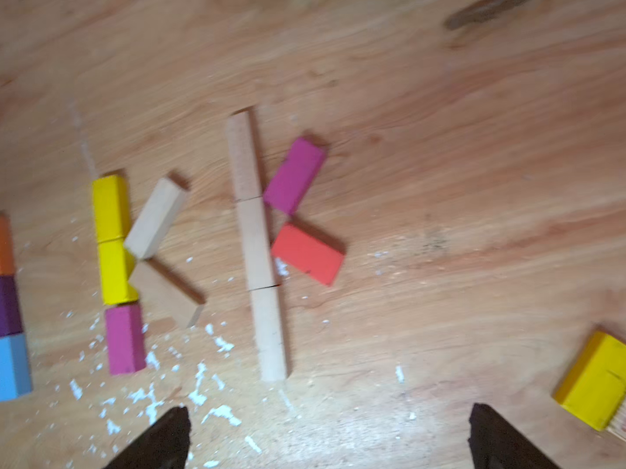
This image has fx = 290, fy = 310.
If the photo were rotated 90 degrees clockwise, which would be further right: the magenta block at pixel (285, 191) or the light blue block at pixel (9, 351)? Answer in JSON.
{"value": "the magenta block"}
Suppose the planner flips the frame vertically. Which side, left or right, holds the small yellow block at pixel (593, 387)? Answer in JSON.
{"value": "right"}
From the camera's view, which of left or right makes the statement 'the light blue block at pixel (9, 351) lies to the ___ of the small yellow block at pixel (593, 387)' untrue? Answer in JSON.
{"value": "right"}
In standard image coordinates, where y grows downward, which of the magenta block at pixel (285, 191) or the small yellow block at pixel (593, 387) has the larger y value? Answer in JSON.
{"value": "the small yellow block"}
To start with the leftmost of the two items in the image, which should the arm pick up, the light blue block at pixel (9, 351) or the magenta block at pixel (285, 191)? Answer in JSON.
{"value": "the light blue block"}
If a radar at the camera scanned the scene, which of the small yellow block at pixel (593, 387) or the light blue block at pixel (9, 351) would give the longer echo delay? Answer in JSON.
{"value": "the light blue block"}
